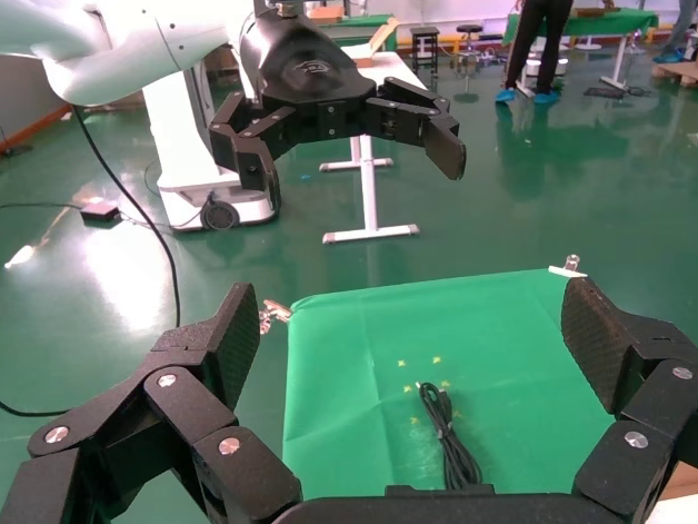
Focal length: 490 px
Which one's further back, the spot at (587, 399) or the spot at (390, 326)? The spot at (390, 326), by depth.
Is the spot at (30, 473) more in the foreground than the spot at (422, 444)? Yes
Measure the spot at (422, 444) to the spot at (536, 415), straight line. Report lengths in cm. It comes to 17.6 centimetres.
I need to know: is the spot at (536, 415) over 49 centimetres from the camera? Yes
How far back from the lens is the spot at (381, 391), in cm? The camera is 75.0 centimetres from the spot at (381, 391).
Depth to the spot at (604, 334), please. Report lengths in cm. I'd estimate 11.9 centimetres.
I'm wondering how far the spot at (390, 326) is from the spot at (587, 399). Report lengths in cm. Best guess: 34.4 centimetres.
